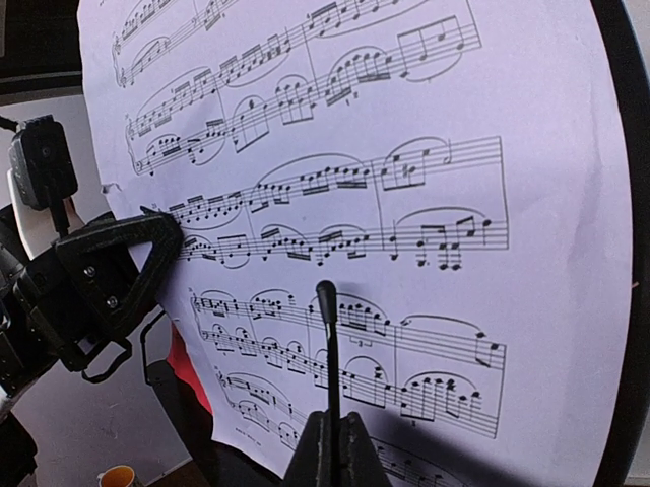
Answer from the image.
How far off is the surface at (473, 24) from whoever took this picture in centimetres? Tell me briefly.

From the lens, the surface at (473, 24) is about 6.2 cm away.

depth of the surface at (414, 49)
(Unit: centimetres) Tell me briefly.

From where the picture was taken, the surface at (414, 49) is about 7.2 cm away.

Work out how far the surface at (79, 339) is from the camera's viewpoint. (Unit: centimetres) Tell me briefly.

The surface at (79, 339) lies at roughly 15.2 cm from the camera.

